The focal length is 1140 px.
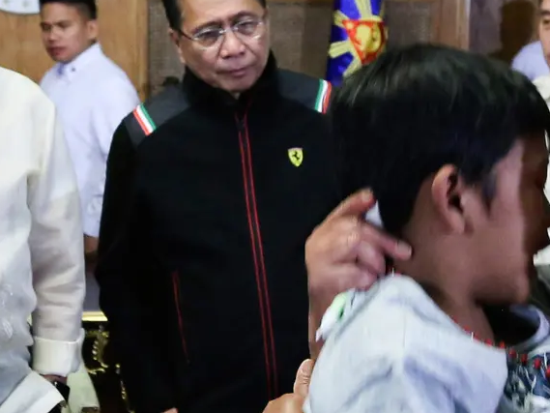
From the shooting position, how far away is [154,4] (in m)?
4.91

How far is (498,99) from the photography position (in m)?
1.00

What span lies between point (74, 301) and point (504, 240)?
1213 millimetres

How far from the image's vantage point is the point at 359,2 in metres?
4.69

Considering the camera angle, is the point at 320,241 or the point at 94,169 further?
the point at 94,169

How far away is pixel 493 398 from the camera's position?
3.12 ft

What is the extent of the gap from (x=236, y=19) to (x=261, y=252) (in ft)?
1.54

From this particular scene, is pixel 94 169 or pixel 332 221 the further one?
pixel 94 169

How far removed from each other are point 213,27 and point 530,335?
4.23 ft

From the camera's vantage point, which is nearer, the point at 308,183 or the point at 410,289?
the point at 410,289

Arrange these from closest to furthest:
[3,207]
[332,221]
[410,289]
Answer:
1. [410,289]
2. [332,221]
3. [3,207]

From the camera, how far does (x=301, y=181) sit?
2.19m

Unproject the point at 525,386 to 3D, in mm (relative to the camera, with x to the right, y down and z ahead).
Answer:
(221, 159, 1003)

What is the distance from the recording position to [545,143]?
1058 millimetres

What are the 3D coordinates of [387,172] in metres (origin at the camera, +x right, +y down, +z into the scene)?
(0.10, -0.03, 1.02)

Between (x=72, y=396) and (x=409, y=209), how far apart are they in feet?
7.26

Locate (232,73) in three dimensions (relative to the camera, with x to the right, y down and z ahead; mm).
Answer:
(-83, -259, 2213)

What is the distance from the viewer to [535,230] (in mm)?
1041

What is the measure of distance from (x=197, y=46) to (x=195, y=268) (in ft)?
1.45

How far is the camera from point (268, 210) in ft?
7.09

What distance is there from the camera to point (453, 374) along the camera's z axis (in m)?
0.91

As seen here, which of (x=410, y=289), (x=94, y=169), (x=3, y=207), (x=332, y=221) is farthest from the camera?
(x=94, y=169)

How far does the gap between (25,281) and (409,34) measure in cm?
342
